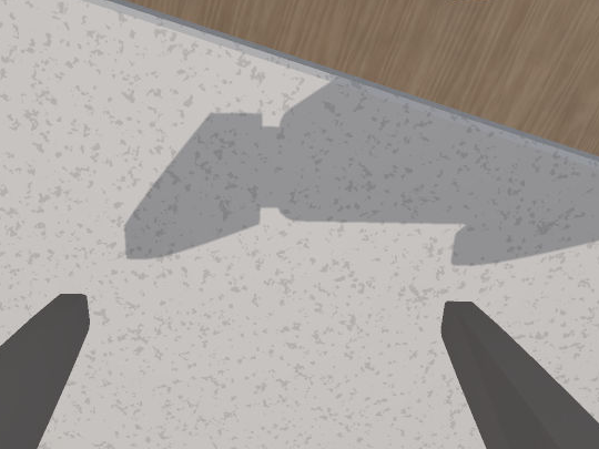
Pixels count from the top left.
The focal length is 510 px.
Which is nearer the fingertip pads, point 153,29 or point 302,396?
Point 302,396
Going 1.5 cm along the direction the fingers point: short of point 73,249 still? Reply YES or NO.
YES
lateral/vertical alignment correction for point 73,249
6.3 cm to the left and 0.5 cm up
